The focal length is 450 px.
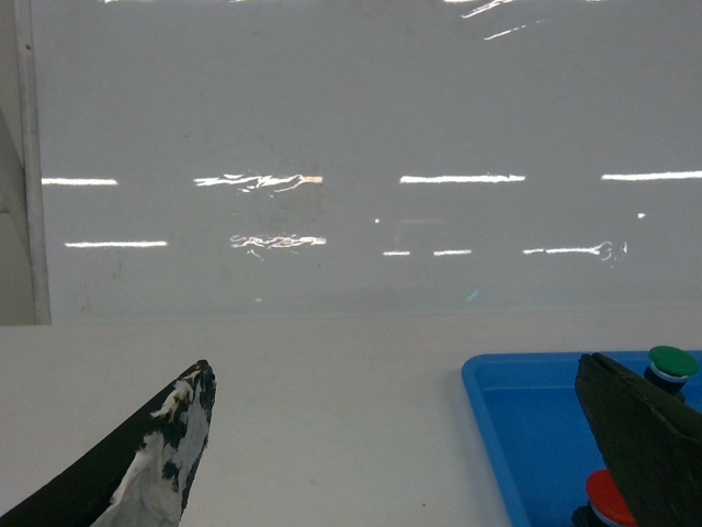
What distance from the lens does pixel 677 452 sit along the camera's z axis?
0.242ft

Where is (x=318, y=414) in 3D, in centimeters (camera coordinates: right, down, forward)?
(-4.3, 14.2, 45.2)

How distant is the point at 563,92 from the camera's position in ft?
1.95

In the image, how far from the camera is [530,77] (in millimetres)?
586

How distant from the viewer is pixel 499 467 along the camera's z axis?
354 mm

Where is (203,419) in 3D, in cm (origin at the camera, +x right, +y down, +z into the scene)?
(-3.3, 3.0, 9.2)

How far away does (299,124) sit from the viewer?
1.891ft

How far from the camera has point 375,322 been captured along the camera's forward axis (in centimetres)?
58.7

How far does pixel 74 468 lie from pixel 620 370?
0.10 metres

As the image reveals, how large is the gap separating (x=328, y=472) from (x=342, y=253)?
30.0cm

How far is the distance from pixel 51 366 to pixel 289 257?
0.31m

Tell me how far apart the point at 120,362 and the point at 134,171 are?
0.809ft

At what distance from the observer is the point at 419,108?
583mm

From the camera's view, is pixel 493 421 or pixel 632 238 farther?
pixel 632 238

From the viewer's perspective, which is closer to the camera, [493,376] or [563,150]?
[493,376]

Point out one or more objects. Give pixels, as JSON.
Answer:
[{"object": "blue box", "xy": [527, 417]}, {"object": "red button", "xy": [606, 497]}]

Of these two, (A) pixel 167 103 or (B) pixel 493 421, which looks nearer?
(B) pixel 493 421

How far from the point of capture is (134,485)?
0.227 feet
